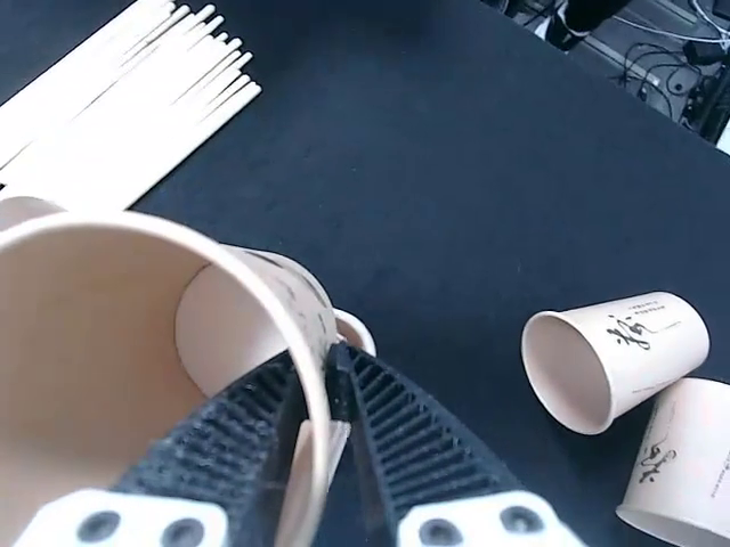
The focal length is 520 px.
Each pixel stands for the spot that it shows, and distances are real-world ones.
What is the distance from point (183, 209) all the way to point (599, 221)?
29.4cm

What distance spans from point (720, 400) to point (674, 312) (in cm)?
5.6

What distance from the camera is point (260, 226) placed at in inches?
13.91

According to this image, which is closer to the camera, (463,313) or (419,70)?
(463,313)

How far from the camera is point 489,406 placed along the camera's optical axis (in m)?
0.34

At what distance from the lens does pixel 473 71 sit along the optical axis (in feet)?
1.30

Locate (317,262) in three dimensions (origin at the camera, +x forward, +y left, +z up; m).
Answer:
(0.351, 0.028, 0.002)

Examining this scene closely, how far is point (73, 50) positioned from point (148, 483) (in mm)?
380

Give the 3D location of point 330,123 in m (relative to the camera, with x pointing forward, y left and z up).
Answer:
(0.375, 0.021, 0.103)

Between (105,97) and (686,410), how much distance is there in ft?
1.40

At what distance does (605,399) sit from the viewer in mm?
318

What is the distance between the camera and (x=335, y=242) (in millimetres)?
356

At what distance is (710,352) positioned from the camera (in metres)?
0.36

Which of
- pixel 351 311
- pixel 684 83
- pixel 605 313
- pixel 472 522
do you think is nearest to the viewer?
pixel 472 522

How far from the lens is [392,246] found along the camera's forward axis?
0.36 m

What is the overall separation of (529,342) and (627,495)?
106 millimetres

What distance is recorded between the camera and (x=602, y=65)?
1.19 metres

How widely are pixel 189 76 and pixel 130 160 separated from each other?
0.07 metres

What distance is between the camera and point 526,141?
38.6 cm

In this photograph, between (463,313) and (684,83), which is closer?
(463,313)

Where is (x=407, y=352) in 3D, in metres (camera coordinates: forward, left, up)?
(0.343, -0.033, -0.057)

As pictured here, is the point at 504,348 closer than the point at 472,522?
No

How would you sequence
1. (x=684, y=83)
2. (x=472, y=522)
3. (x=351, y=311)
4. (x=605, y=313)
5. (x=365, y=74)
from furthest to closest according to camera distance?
(x=684, y=83) > (x=365, y=74) > (x=351, y=311) > (x=605, y=313) > (x=472, y=522)
